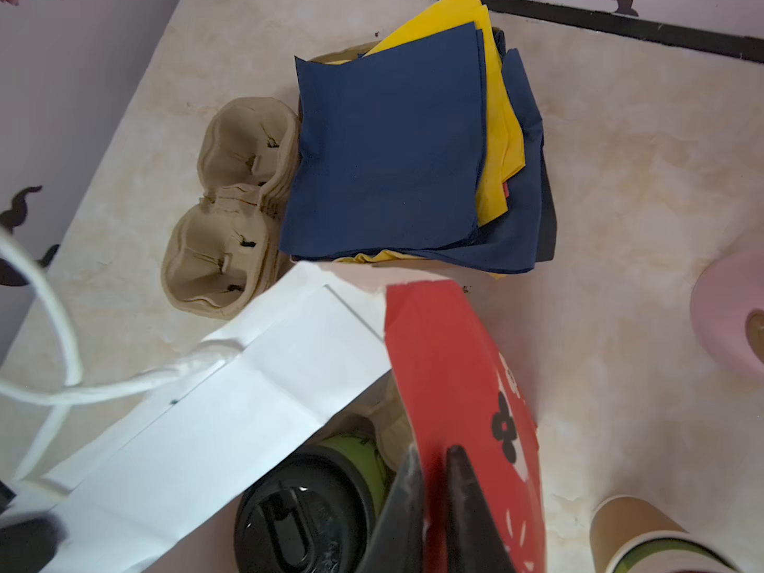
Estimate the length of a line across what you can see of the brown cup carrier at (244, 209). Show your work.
Physical size ≈ 21.2 cm
Opposite edges: (208, 316), (281, 101)
Size in the image = sqrt((281 - 208)^2 + (316 - 101)^2) = 227 px
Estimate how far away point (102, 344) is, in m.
0.434
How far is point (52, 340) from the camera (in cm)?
45.1
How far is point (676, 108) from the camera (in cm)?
34.1
